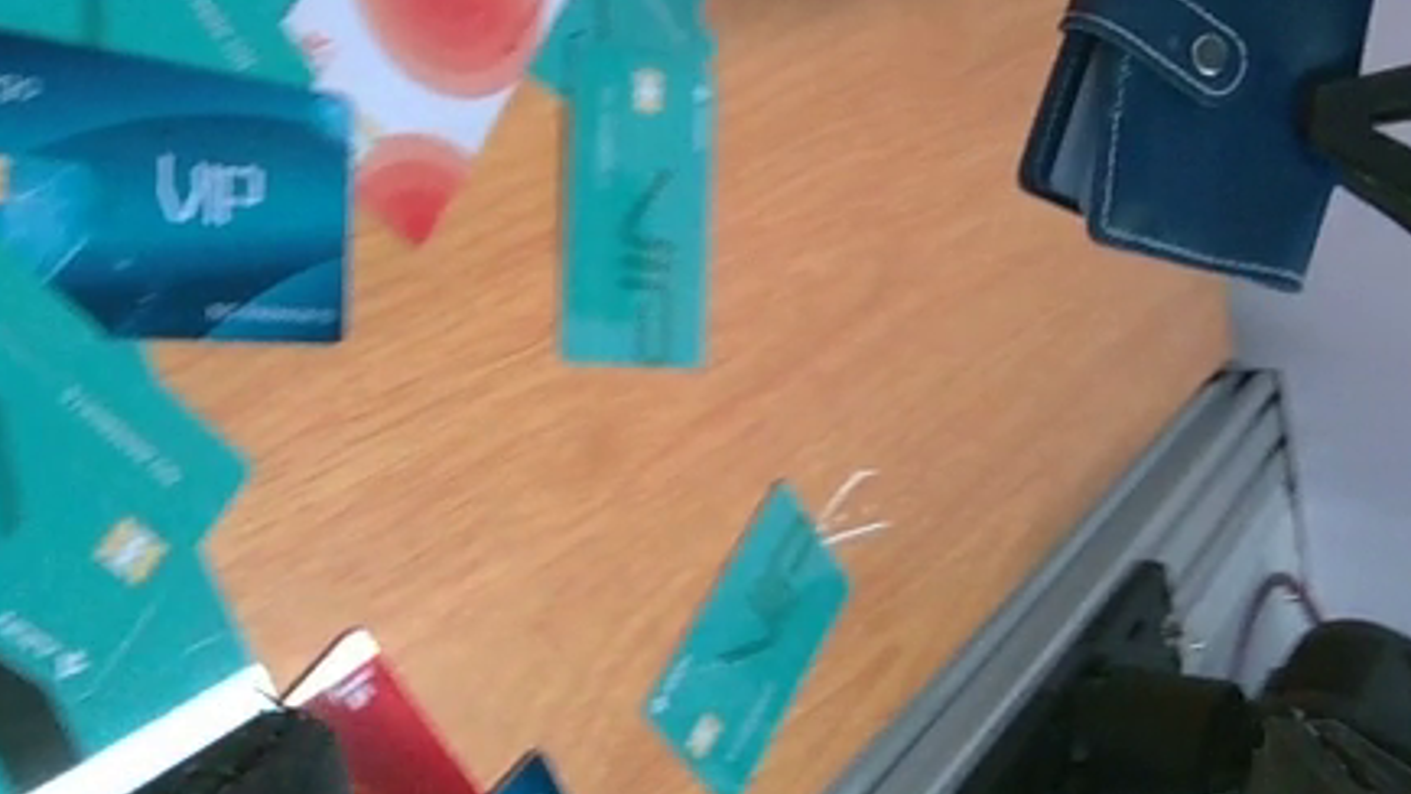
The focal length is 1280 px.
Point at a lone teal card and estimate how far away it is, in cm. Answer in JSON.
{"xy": [749, 645], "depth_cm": 38.1}
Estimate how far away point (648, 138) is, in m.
0.350
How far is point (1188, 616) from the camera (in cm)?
64.4
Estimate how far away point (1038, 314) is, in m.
0.531
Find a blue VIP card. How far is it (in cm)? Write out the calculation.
Location: (147, 196)
Opposite edges: (96, 319), (145, 60)
Size in pixels = √((145 − 96)² + (319 − 60)²) = 264 px
Real size ≈ 5.0 cm
Depth = focal length × real size / size in pixels = 1280 × 5.0 / 264 = 24.2 cm
